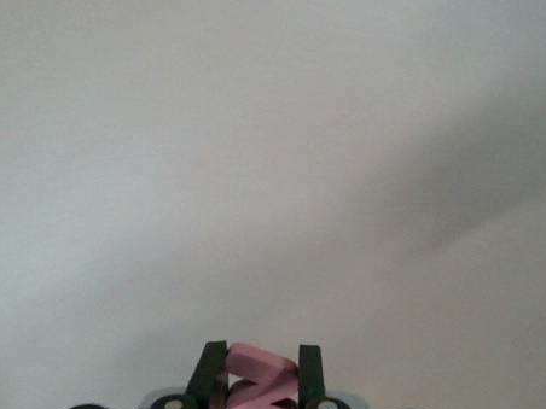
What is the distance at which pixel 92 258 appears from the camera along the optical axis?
289 millimetres

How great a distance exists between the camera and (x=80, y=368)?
30.7 cm

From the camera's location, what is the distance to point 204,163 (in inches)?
10.53

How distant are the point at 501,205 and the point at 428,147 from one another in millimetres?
53

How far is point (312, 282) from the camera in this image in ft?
0.90

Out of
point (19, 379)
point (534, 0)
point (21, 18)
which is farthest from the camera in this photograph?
point (19, 379)

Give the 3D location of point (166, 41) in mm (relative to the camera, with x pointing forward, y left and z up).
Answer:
(255, 58, 88)

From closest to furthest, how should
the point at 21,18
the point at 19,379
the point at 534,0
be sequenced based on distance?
the point at 534,0 < the point at 21,18 < the point at 19,379

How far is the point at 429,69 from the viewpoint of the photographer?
24.2 cm

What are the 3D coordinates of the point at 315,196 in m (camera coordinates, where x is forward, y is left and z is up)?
(0.264, -0.024, 0.005)

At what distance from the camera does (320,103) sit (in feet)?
0.83

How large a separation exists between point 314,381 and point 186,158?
0.548 ft

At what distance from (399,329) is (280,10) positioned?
193 mm

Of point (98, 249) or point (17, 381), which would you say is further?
point (17, 381)

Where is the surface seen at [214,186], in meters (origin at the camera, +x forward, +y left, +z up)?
(0.269, 0.033, 0.010)

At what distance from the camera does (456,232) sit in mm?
259

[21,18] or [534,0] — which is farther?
[21,18]

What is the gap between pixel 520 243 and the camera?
25.6 centimetres

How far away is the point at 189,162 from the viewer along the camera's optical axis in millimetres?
268

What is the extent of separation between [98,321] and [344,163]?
0.598ft

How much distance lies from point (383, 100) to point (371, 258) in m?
0.09

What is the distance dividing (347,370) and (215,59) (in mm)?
199

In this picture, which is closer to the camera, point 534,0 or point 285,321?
point 534,0
